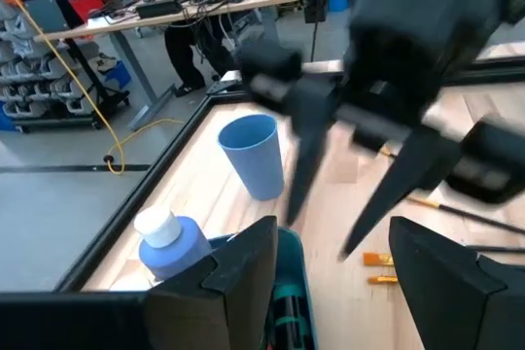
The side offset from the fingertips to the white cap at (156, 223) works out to 121 mm to the left.
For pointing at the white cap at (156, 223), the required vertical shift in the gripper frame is down.
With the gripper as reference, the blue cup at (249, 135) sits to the left.
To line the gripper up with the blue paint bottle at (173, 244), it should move 112 mm to the left and 73 mm down.
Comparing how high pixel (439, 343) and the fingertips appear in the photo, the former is lower.
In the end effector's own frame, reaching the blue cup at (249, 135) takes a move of 93 mm to the left, 41 mm down and 345 mm forward.
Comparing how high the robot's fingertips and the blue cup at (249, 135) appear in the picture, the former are lower.
